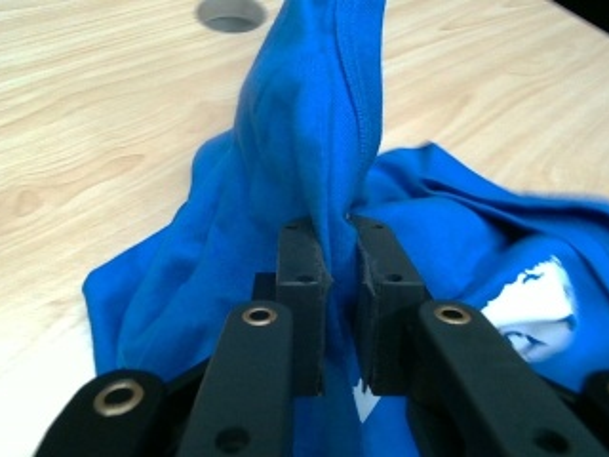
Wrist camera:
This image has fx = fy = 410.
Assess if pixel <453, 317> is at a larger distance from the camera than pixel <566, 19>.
nope

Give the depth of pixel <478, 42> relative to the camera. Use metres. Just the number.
0.309

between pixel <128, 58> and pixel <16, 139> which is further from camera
pixel <128, 58>

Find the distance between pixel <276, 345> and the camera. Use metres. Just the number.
0.064

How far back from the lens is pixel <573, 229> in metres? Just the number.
0.201

